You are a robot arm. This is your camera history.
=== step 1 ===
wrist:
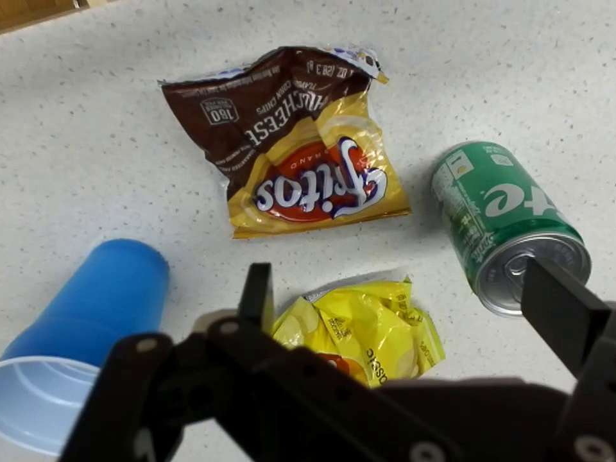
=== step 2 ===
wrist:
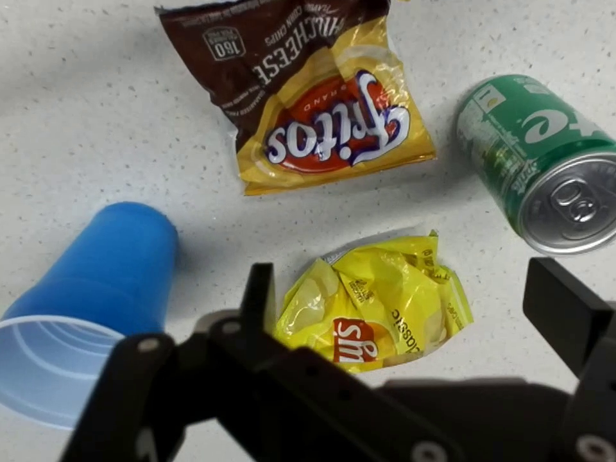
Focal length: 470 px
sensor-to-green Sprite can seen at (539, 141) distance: 0.204 metres
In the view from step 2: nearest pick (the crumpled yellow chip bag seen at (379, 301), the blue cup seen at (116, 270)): the blue cup
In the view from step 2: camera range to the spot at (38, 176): 0.298 metres
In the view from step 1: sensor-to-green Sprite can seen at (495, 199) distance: 0.238 metres
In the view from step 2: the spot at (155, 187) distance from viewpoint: 0.306 metres
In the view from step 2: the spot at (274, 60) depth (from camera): 0.233 metres
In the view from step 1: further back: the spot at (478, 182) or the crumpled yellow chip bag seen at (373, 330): the crumpled yellow chip bag seen at (373, 330)
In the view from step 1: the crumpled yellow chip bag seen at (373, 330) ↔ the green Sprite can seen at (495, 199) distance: 0.145 metres
